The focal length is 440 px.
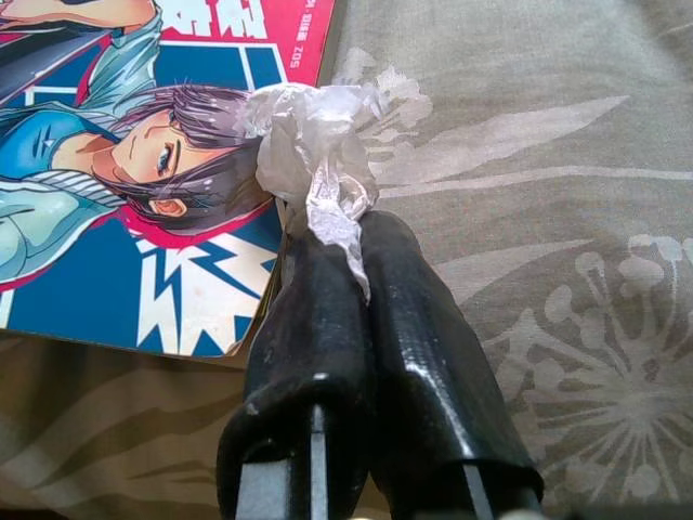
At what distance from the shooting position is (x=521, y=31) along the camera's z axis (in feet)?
0.450

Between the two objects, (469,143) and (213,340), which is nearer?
(213,340)

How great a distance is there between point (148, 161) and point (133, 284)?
0.037m

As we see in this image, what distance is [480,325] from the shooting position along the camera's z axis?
0.111 meters

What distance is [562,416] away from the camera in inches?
4.32

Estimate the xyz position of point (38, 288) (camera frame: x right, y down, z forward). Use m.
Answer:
(-0.076, 0.008, 0.107)

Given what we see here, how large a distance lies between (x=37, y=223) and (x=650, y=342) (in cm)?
16.2

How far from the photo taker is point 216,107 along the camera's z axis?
0.415 ft

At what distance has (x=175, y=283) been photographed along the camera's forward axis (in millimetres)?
104

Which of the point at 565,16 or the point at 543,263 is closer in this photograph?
the point at 543,263

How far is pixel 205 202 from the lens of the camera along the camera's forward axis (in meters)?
0.113

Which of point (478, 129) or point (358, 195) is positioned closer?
point (358, 195)

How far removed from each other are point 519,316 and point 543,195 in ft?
0.113

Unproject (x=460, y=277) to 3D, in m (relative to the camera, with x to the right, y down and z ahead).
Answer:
(0.030, 0.006, 0.114)

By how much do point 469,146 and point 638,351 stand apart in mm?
69

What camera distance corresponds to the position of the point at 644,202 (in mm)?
115

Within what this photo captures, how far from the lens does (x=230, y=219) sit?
0.110 metres

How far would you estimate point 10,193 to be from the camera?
0.403 feet

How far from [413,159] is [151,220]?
0.242 ft

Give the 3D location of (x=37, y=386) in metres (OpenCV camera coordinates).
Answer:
(-0.086, 0.036, 0.121)

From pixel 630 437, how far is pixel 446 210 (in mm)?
74
